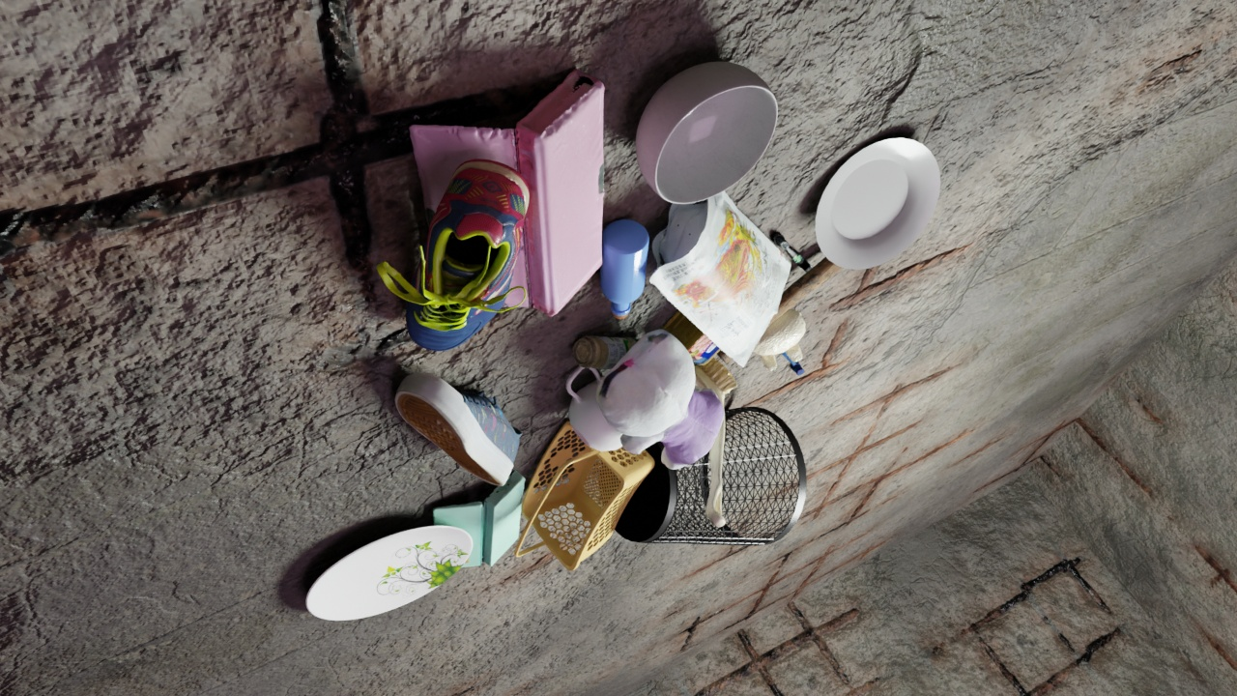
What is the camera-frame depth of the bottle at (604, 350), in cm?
106.8
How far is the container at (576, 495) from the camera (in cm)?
119.9
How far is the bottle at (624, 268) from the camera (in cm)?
94.4
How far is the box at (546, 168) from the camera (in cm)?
78.1
